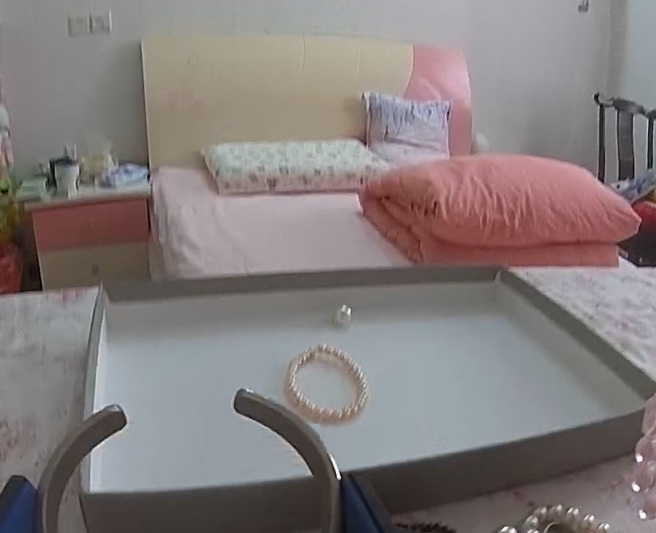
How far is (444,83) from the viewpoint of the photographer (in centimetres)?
244.1

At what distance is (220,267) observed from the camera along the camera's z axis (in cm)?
128.9

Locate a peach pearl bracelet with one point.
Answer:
[328,385]

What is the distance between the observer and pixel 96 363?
0.285 m

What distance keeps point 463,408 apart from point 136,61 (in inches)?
83.71

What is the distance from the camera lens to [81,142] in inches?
81.41

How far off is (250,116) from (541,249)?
52.09 inches

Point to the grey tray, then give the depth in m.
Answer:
(430, 407), 0.310 m

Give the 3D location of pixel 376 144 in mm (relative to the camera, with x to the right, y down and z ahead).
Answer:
(219, -511, 2287)

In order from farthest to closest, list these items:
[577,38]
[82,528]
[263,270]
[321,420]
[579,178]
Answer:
1. [577,38]
2. [579,178]
3. [263,270]
4. [321,420]
5. [82,528]

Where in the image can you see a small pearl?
(341,318)

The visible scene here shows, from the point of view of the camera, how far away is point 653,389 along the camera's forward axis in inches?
11.53

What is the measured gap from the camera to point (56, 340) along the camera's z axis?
346 mm

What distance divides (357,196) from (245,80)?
777mm

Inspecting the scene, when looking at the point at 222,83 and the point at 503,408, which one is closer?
the point at 503,408

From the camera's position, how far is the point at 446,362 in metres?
0.358

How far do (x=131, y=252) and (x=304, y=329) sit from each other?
1695mm

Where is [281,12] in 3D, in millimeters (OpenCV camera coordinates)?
(-139, -1088, 2179)

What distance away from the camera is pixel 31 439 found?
247 mm

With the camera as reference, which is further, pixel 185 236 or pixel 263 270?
pixel 185 236
